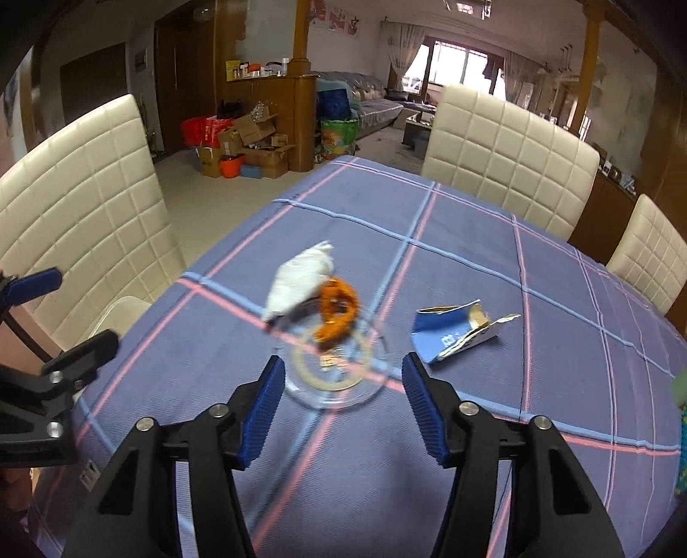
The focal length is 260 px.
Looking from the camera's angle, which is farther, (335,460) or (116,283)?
(116,283)

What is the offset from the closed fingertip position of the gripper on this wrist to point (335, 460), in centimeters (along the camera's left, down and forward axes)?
(0.6, 6.9, 1.2)

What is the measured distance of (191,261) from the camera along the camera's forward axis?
1316 mm

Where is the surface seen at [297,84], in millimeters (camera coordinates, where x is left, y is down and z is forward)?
(349, -1591, 1547)

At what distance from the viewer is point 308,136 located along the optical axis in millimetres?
1946

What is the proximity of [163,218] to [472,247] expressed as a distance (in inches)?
23.08

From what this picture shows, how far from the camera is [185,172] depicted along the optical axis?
2127 mm

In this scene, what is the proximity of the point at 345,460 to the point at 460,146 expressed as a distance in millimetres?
575

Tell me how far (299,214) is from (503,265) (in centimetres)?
26.2

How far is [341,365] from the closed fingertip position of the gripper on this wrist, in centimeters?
6.0

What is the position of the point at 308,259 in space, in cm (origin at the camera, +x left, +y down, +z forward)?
(2.8, -2.7, 21.5)

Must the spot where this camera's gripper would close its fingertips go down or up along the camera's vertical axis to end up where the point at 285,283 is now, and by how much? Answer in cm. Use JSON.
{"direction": "up", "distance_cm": 4.3}

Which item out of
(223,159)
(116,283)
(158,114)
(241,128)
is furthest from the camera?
(158,114)

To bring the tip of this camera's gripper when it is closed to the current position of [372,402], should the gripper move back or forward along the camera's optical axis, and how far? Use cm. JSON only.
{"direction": "forward", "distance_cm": 4.1}

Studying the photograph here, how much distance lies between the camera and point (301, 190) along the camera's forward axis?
0.352 meters

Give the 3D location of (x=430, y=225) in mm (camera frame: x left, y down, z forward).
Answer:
(-114, -87, 323)

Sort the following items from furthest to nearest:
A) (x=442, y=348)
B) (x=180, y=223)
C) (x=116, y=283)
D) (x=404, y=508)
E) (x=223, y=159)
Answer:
(x=223, y=159), (x=180, y=223), (x=116, y=283), (x=442, y=348), (x=404, y=508)

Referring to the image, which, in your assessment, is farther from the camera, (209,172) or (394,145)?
(394,145)

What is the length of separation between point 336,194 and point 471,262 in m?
0.200

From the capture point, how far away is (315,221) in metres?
0.303

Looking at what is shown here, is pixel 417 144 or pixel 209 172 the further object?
pixel 417 144

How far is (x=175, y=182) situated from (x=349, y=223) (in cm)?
251.6

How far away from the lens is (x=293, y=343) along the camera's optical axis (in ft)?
0.643

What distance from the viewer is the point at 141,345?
0.175 meters

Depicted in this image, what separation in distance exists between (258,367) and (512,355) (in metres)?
0.217

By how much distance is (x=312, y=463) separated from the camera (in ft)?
0.456

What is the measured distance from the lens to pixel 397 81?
4196 mm
